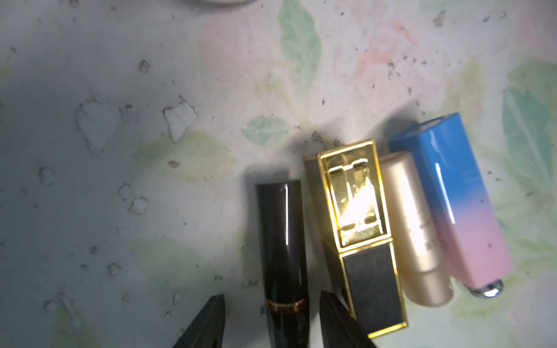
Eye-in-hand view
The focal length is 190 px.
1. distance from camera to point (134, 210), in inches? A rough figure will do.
around 3 inches
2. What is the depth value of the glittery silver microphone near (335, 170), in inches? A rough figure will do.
This photo doesn't show any glittery silver microphone.
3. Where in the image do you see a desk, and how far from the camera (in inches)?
(121, 180), 3 inches
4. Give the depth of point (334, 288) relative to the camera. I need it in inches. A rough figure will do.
around 4 inches
